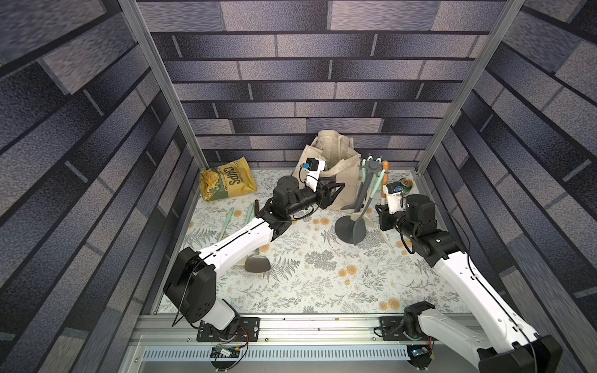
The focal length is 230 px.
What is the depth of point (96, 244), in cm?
60.7
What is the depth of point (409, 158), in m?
1.237
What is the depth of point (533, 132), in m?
0.654
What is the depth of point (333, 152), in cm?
111.6
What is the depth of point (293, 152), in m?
1.192
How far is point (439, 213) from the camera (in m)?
1.114
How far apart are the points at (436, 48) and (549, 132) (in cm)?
45.7
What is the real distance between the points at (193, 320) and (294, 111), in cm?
85.8
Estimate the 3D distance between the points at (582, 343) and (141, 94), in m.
1.441
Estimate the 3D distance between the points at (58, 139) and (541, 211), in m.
1.239
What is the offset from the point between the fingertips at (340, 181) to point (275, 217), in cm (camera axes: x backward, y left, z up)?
10.9, 19.2, -9.8
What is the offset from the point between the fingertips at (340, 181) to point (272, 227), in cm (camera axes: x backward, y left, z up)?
14.2, 19.6, -12.2
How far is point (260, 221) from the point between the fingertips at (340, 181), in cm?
28.5
